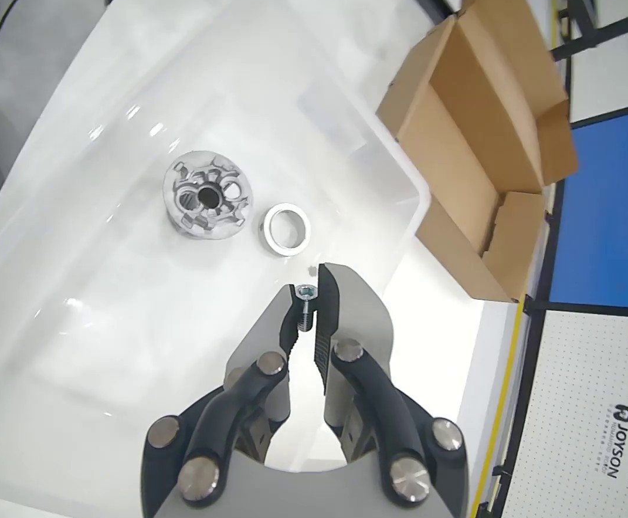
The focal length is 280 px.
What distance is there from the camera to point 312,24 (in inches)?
11.62

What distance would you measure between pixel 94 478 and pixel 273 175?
27.5 centimetres

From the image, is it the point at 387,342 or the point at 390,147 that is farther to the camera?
the point at 390,147

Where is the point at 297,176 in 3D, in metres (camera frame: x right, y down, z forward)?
(-0.017, -0.079, 0.281)

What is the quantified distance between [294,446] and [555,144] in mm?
646

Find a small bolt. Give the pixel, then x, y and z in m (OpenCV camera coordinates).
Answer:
(304, 314), at (-0.004, 0.023, 0.111)

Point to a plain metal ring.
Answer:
(284, 227)

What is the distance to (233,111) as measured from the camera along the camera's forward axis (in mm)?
249

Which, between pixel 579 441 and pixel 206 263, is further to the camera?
pixel 579 441

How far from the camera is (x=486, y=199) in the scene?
483 millimetres

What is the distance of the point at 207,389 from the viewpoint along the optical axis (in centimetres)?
23.4

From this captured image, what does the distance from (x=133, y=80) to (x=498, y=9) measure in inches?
23.12

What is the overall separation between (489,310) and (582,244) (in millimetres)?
660

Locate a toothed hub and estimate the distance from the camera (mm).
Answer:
[208,198], 181 mm

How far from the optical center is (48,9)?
1.977ft

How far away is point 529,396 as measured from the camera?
1.305 metres

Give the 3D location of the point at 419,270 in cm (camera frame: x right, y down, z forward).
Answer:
(14.3, 1.8, 38.6)

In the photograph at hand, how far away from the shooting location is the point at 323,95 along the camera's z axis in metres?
0.220

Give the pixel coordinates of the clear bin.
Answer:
(413, 198)

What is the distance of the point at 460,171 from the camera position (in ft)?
1.447

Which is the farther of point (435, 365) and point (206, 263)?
point (435, 365)
